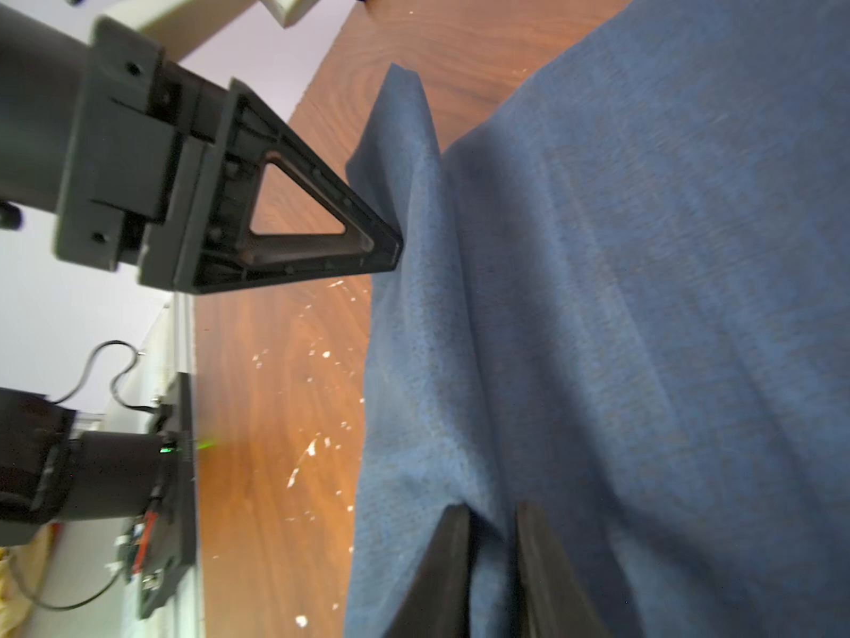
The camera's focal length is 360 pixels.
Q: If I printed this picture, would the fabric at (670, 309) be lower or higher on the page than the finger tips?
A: higher
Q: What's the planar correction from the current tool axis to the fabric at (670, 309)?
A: 60 mm to the right; 43 mm up
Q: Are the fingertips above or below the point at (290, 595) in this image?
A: above
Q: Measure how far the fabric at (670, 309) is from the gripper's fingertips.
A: 81 mm
